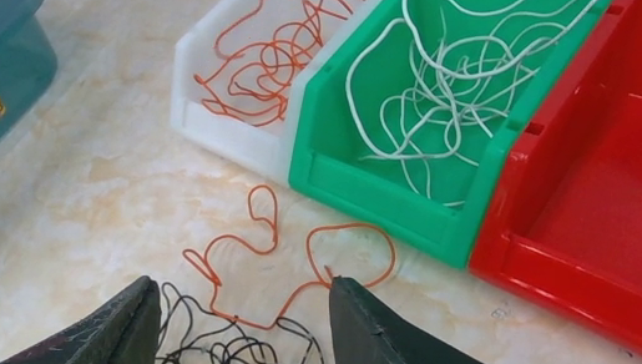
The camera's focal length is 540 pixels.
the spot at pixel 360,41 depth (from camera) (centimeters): 33.5
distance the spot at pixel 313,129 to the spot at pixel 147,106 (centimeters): 21.9
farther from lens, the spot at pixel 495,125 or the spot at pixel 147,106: spot at pixel 147,106
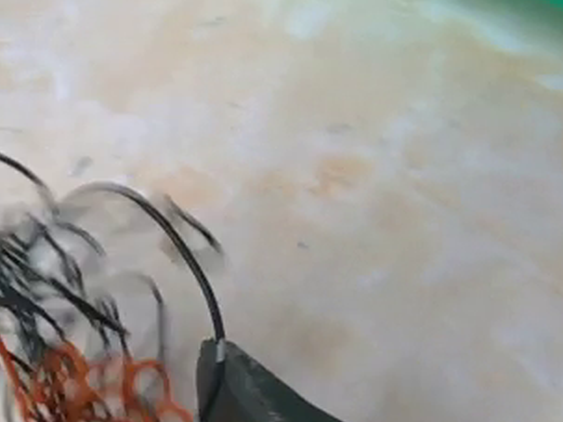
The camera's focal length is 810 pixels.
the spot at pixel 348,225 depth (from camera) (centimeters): 23.0
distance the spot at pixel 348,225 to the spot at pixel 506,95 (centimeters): 5.3
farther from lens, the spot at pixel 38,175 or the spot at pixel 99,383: spot at pixel 38,175
